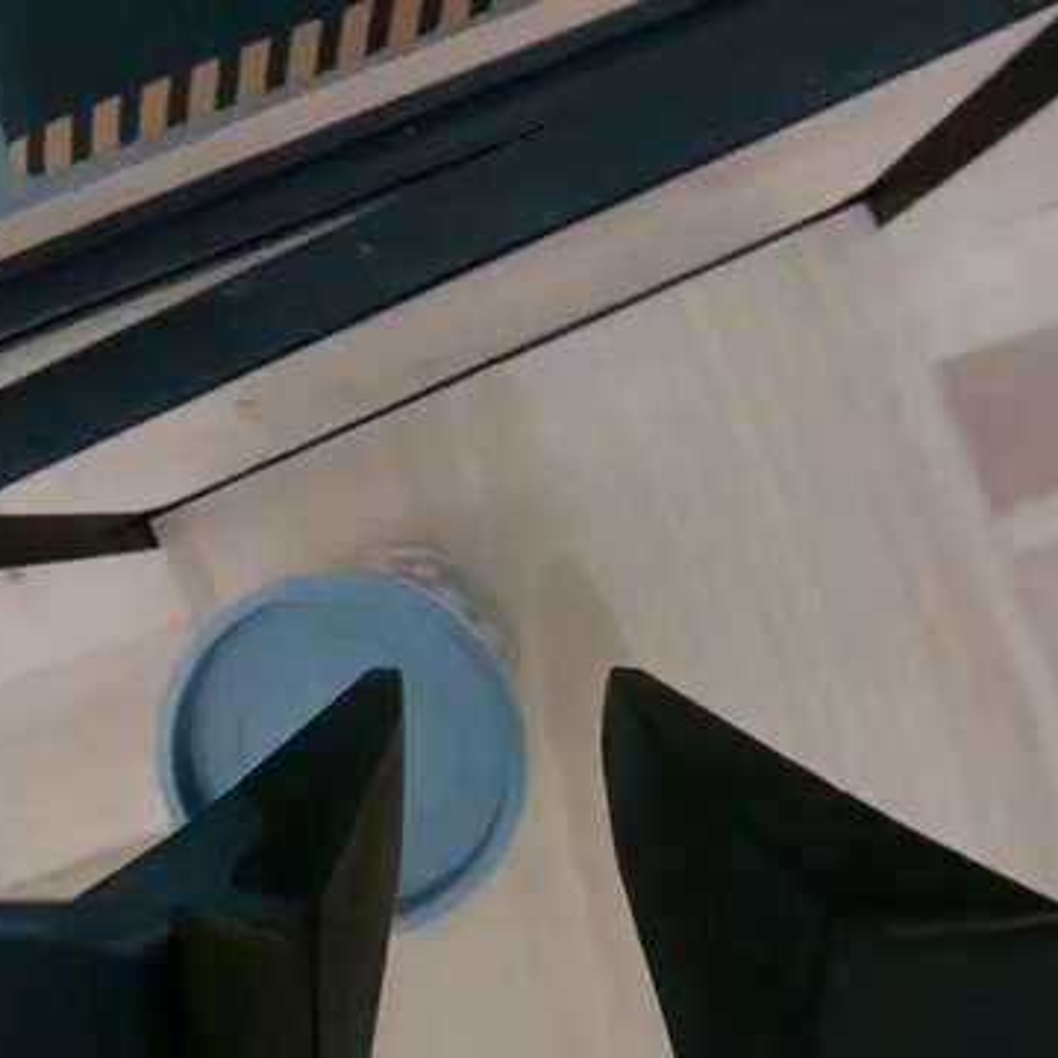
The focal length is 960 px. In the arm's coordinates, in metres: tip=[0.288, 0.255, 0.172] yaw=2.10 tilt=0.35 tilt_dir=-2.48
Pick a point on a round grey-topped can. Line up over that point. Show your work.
Round grey-topped can: pixel (333, 627)
Going straight down, the gripper lands at: (486, 647)
Error right in the picture ~ -0.027 m
Error up in the picture ~ 0.004 m
Picture right, in the arm's axes = (cos(yaw), sin(yaw)) = (cos(2.10), sin(2.10)) = (-0.505, 0.863)
Picture up, in the arm's axes = (-sin(yaw), cos(yaw)) = (-0.863, -0.505)
Move = error right * picture right + error up * picture up = -0.027 * (-0.505, 0.863) + 0.004 * (-0.863, -0.505) = (0.010, -0.025) m
Target = tip + move = (0.288, 0.255) + (0.010, -0.025) = (0.298, 0.230) m
Length of the move = sqrt(0.010**2 + (-0.025)**2) = 0.027 m
Lined up already (within 0.02 m)? 0.027 >= 0.02, so no
